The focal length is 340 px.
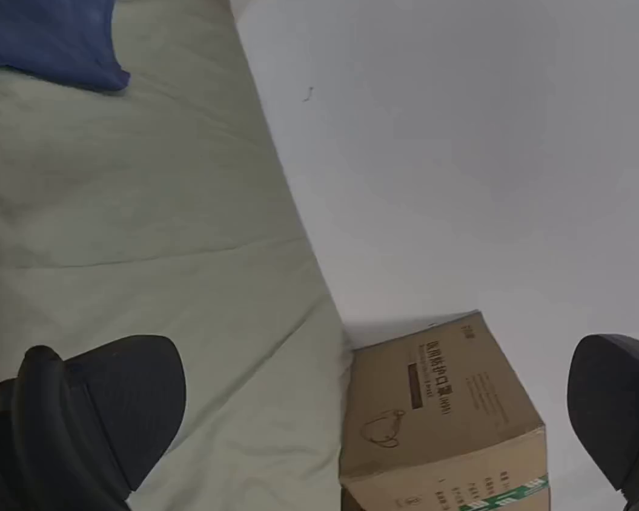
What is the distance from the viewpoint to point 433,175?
1044mm

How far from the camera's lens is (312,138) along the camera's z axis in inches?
42.16

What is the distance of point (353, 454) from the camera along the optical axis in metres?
0.81

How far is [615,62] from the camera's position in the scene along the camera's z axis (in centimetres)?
77.6

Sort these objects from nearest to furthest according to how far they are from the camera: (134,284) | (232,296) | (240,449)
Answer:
(134,284)
(240,449)
(232,296)

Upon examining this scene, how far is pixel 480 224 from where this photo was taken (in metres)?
1.07

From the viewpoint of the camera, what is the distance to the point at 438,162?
1027 millimetres

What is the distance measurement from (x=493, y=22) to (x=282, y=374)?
3.870 feet

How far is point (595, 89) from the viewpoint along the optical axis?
830 mm

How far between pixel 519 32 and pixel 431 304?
1.01 meters

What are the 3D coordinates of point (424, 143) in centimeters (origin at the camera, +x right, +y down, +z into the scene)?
(33.2, -35.1, 101.5)

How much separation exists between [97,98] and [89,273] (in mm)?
221

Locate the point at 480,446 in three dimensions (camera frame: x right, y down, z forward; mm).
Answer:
(338, 459, 668)

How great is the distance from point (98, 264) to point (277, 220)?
2.006 feet

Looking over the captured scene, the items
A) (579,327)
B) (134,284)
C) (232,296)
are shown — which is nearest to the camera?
(134,284)

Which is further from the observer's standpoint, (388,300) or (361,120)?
(388,300)

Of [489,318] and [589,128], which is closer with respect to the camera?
[589,128]

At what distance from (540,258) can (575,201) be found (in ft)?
0.80

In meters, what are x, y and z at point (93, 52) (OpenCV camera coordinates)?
(-0.319, -0.245, 0.348)

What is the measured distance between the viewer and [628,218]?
37.42 inches

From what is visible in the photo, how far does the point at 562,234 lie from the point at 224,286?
43.95 inches

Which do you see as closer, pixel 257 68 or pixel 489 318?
pixel 257 68

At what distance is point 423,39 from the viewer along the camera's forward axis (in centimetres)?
90.1
